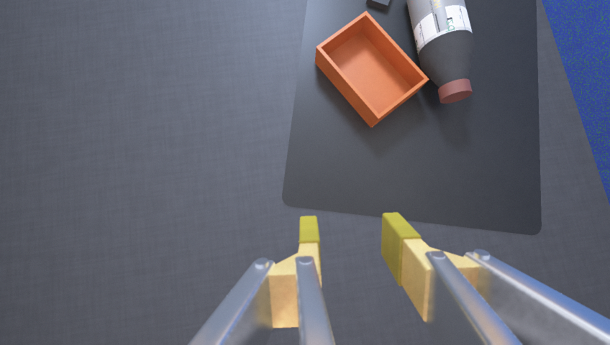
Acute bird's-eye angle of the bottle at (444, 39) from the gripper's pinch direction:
85°
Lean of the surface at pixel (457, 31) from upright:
86°
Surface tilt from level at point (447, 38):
25°
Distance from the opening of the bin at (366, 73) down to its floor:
2.6 cm
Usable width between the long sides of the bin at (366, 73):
6.4 cm
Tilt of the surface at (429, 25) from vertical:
37°
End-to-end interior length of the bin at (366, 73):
9.6 cm
